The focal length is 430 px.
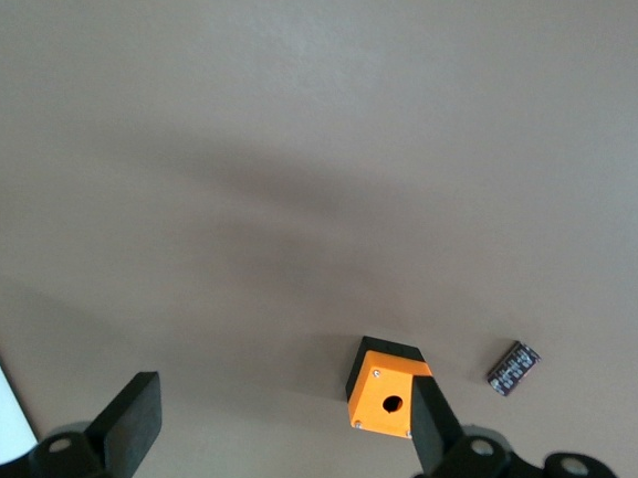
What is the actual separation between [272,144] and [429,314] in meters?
0.260

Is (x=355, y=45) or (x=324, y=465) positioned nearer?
(x=355, y=45)

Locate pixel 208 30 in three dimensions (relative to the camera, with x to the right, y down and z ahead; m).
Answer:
(-0.103, -0.195, 0.392)

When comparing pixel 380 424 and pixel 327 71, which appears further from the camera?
pixel 380 424

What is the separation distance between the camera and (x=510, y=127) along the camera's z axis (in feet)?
1.421

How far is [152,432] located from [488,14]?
0.435 m

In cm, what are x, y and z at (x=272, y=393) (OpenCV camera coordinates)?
(-5.6, 18.6, 51.8)

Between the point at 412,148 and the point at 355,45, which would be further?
the point at 412,148

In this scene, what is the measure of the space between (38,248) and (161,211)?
14.0 centimetres

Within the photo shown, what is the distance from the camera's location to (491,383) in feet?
1.672

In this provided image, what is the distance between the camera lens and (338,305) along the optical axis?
486mm

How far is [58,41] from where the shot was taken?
0.389 meters

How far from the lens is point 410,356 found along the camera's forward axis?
487mm

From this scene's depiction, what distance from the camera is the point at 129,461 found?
129mm

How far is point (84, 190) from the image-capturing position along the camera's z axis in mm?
432

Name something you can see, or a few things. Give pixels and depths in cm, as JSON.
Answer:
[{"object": "orange cube", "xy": [388, 399], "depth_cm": 46.6}]

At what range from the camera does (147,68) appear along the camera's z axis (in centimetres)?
40.0

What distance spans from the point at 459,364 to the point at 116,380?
1.337 ft
